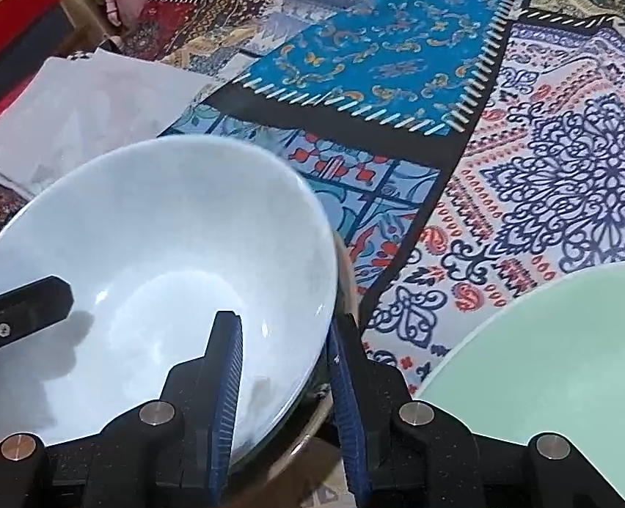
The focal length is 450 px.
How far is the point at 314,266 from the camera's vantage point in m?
0.133

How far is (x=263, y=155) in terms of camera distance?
151mm

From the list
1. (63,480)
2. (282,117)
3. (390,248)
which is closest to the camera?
(63,480)

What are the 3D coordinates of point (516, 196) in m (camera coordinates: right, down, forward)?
(0.103, -0.027, 0.211)

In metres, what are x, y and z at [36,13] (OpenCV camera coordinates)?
(-0.589, -0.511, 0.739)

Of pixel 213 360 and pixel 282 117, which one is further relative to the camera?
pixel 282 117

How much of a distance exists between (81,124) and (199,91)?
0.204 m

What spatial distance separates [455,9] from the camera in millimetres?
337

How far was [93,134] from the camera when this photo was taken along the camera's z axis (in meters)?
0.572

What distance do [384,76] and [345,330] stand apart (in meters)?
0.244

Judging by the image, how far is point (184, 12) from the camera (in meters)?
0.758

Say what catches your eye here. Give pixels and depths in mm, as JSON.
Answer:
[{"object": "folded white cloth", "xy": [93, 114], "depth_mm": 582}, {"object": "white bowl", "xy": [159, 246], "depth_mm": 176}, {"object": "patchwork cloth", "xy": [585, 144], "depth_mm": 210}]

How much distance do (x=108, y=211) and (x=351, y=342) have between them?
0.402 feet

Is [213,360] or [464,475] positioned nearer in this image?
[464,475]

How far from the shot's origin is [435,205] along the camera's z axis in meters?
0.223

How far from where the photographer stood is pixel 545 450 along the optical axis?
6.8 centimetres

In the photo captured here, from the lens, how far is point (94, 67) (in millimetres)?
618

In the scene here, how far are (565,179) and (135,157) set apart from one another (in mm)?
204
